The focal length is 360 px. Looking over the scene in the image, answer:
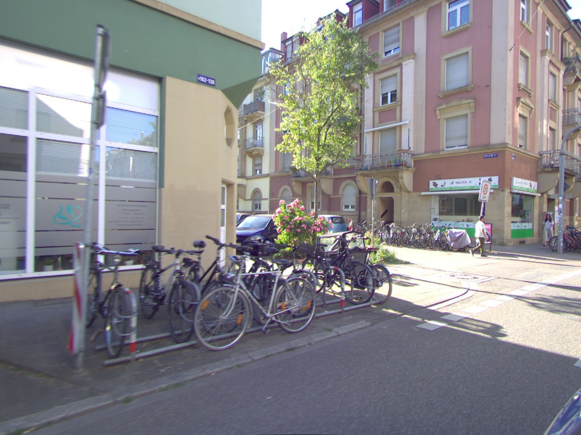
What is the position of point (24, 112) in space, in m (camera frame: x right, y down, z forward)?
(-4.28, -1.63, 5.88)

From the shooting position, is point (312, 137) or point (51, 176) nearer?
point (51, 176)

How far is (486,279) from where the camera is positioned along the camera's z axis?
28.1 feet

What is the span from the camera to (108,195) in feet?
21.8

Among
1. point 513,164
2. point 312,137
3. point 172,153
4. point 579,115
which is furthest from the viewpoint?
point 579,115

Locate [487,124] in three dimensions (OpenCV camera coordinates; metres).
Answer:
(10.34, -4.70, 18.62)

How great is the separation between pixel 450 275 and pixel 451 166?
13.6m

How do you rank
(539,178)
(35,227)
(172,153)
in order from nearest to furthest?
1. (35,227)
2. (172,153)
3. (539,178)

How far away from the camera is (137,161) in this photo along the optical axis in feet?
22.9

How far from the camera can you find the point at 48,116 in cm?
605

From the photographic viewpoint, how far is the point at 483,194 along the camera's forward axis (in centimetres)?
1605

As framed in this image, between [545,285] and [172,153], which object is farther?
[545,285]

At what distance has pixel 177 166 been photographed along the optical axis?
7195 millimetres

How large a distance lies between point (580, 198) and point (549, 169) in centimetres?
794

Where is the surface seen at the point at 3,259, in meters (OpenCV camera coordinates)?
(-4.79, 0.67, 6.15)

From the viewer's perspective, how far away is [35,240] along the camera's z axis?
5960 mm

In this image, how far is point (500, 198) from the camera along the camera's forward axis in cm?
1809

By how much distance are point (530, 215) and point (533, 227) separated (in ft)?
2.65

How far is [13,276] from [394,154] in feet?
69.0

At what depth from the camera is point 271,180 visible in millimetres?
33590

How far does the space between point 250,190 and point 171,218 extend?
29.4m

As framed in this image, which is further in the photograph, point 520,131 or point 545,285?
point 520,131

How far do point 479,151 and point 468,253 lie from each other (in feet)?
22.6
